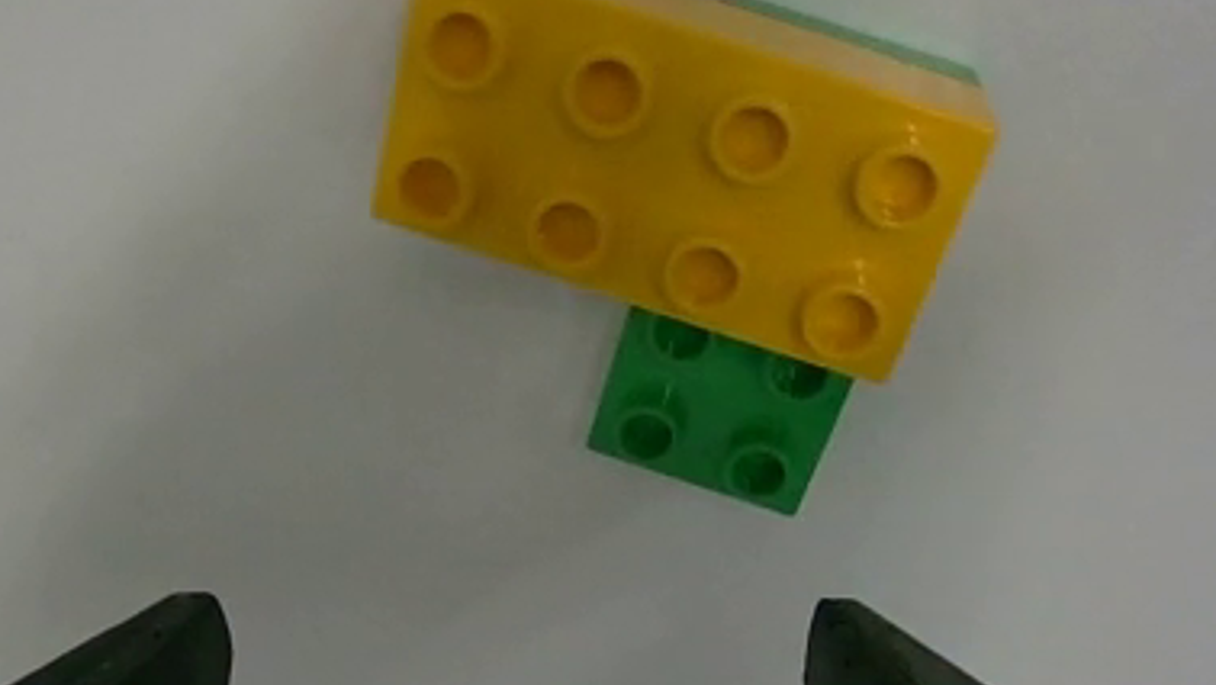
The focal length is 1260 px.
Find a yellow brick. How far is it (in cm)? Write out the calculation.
Location: (686, 149)
Endpoints: (400, 56), (949, 239)
Span in the image = √((949 - 400)² + (239 - 56)²) = 579 px
Real span ≈ 6.3 cm
Distance = focal length × real span / span in the image = 1260 × 6.3 / 579 = 13.7 cm
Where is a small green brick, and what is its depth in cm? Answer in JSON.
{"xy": [718, 416], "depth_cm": 17.2}
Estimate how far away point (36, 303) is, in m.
0.20
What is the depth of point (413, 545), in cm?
20.6
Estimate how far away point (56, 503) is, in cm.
21.8
